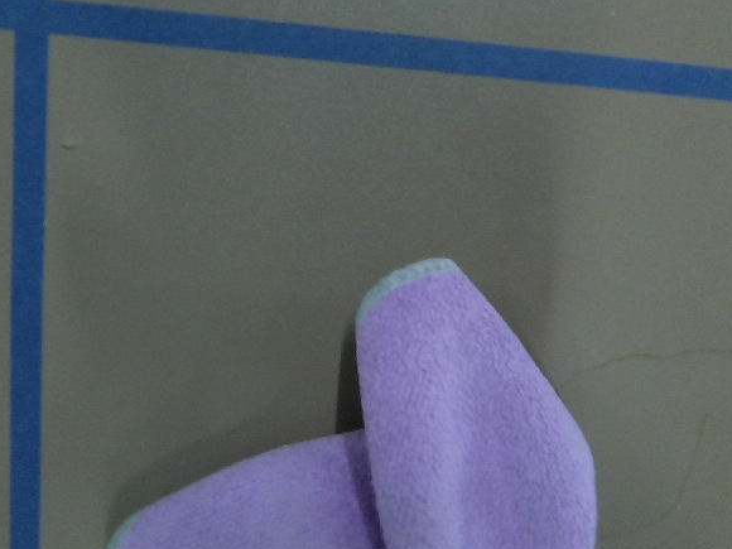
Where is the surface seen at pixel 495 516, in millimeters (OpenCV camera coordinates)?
(35, 65, 158)

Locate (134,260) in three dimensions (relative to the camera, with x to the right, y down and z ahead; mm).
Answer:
(-75, -4, 186)

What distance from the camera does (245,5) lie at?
17.8 centimetres

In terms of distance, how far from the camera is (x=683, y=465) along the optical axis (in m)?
0.212

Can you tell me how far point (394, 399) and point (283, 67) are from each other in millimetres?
106

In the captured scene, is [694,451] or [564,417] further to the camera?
[694,451]

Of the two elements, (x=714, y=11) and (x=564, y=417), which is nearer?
(x=564, y=417)

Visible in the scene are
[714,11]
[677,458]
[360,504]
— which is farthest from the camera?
[677,458]

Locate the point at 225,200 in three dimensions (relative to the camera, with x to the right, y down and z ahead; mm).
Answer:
(-45, -24, 186)

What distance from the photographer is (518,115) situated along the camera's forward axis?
189mm

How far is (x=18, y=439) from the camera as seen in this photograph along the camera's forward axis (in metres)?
0.192

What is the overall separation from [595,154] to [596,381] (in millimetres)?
78

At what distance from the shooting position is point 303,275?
0.191 meters

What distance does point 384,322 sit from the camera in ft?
0.540

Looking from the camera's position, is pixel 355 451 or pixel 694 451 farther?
pixel 694 451

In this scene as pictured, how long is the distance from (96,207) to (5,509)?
0.109 meters

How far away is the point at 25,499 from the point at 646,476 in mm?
218

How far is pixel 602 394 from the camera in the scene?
0.206 metres

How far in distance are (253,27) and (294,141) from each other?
36mm

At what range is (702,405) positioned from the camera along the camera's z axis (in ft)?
0.687

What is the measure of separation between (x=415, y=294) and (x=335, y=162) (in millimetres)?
52

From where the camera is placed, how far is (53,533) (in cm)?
19.8

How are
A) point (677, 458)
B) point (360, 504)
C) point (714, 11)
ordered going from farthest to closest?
point (677, 458)
point (714, 11)
point (360, 504)
